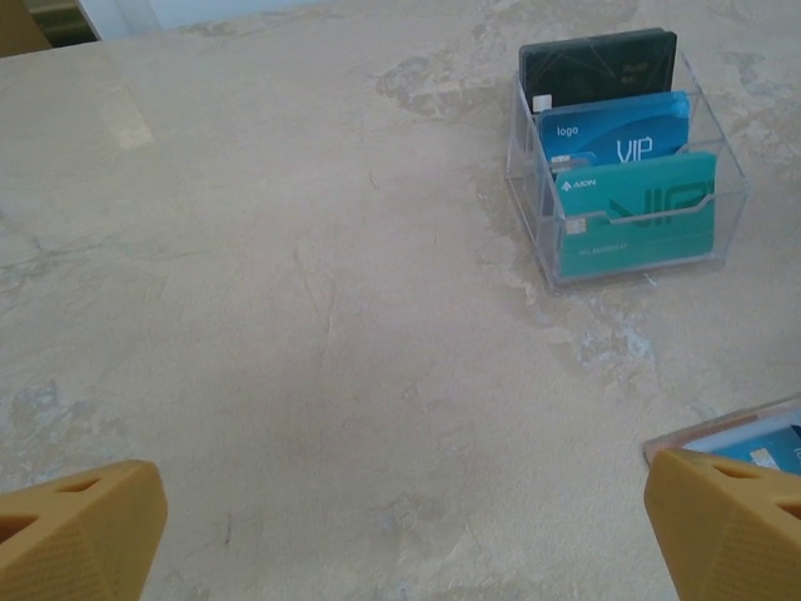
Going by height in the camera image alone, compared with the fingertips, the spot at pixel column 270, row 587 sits lower.
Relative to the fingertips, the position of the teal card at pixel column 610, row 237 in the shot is higher.
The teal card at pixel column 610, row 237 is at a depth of 264 millimeters.
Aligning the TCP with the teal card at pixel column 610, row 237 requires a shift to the right.
